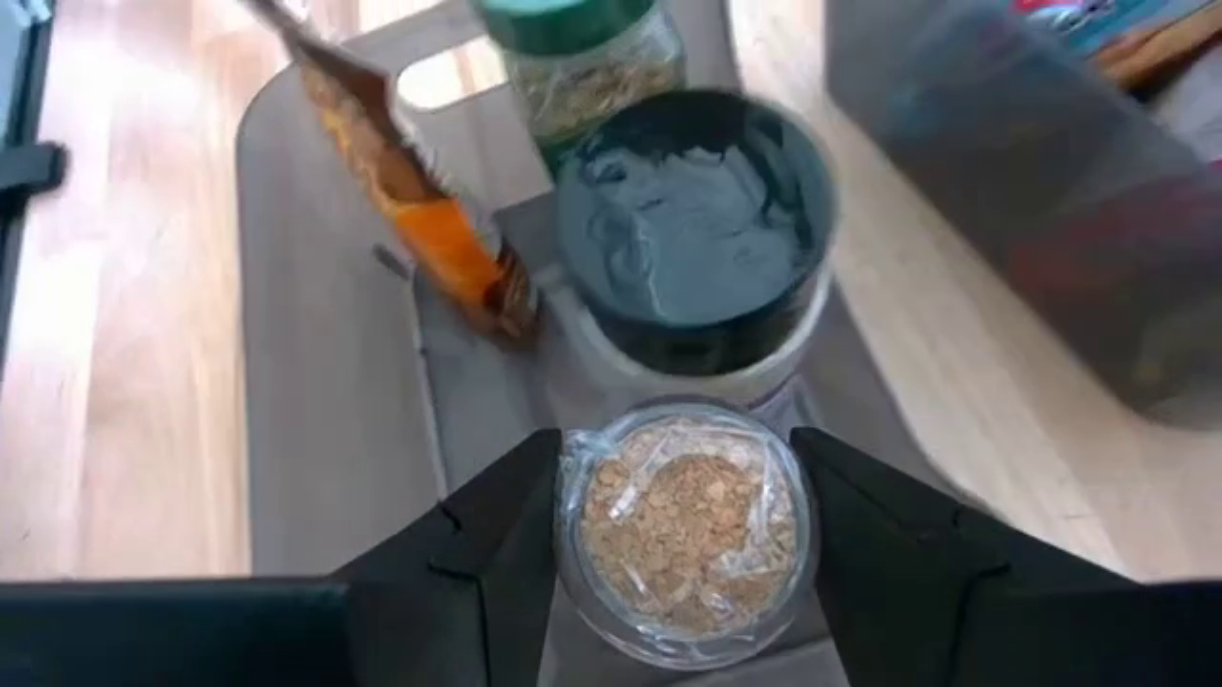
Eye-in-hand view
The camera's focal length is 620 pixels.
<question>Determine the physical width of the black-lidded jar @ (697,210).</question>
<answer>About 4 cm</answer>
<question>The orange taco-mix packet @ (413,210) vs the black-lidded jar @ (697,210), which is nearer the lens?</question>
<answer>The black-lidded jar</answer>
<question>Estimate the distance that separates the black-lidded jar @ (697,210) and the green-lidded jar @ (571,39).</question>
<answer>About 6 cm</answer>
